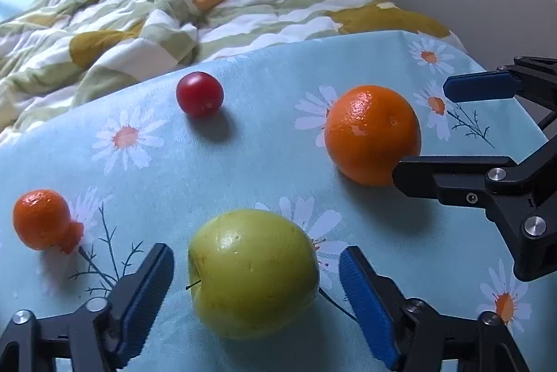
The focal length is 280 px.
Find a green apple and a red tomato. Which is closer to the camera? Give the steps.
Green apple: at (253, 264), depth ≈ 9.3 cm
Red tomato: at (199, 93), depth ≈ 17.1 cm
Compare the depths: 9.3 < 17.1
Closer to the camera: green apple
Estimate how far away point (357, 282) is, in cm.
9.1
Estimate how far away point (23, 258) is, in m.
0.132
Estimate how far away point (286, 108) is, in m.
0.193
